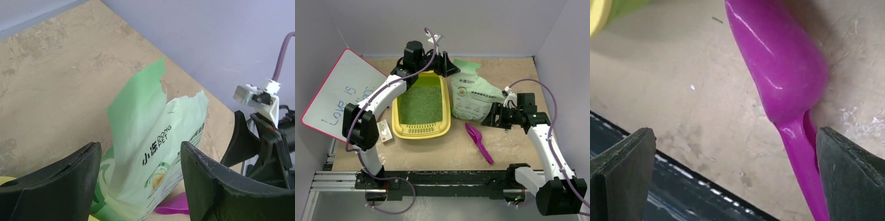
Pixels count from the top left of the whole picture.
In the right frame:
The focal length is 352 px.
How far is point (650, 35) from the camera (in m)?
0.371
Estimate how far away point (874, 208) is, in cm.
8.7
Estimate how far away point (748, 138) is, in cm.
33.4
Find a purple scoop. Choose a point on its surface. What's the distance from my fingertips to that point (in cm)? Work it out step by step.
Where the fingertips would meet: at (735, 133), depth ≈ 15.0 cm
Purple scoop: at (777, 67), depth ≈ 23.0 cm
Forward = object depth − fingertip depth = 23.0 − 15.0 = 8.0 cm
Right of the fingertips ≈ 2.7 cm
Down from the fingertips ≈ -3.5 cm
Total distance = √(forward² + right² + down²) = √(8.0² + 2.7² + (-3.5)²) = 9.1 cm
